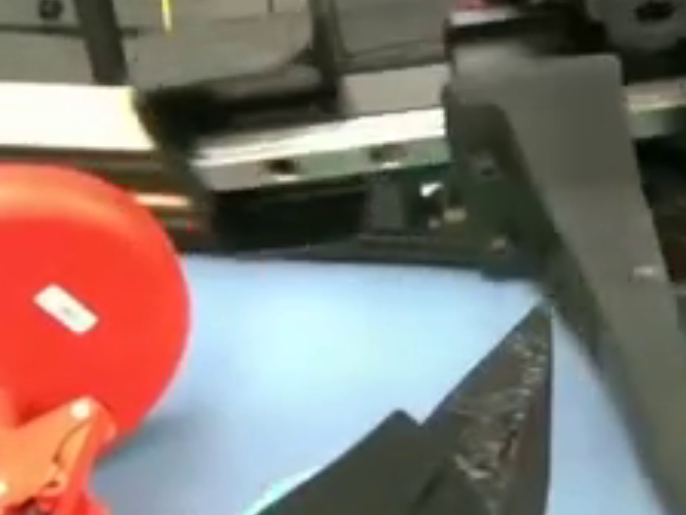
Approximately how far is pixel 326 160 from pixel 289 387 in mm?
317

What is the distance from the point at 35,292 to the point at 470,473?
357 mm

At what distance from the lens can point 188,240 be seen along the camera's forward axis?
581 millimetres

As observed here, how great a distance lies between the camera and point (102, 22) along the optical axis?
220.9cm

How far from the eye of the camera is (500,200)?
6.78 inches

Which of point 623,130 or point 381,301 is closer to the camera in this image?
point 623,130

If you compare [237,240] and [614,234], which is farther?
[237,240]

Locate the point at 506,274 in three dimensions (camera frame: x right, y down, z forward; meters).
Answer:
(0.091, 0.009, 0.539)

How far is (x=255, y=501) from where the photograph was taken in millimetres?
446

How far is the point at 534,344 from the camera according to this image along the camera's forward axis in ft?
0.291

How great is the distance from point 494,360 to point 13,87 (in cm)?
71.6

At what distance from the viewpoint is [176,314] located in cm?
43.1

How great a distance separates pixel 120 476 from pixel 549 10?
348 millimetres

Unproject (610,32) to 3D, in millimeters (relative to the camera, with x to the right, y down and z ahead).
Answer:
(47, -39, 165)

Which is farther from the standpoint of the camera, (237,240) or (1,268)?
(1,268)

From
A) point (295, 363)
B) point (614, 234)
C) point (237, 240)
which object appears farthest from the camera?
point (295, 363)

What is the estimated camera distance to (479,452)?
0.068 meters

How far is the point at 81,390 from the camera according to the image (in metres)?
0.429

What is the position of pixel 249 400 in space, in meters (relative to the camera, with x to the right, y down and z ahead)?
(-0.041, 0.066, 0.490)

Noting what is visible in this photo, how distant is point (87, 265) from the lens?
1.325ft

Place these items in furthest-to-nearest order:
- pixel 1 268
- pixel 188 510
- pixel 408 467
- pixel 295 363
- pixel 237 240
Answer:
pixel 295 363, pixel 188 510, pixel 1 268, pixel 237 240, pixel 408 467

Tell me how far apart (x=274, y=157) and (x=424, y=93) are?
0.031 metres

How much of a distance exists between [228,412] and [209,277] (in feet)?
0.333
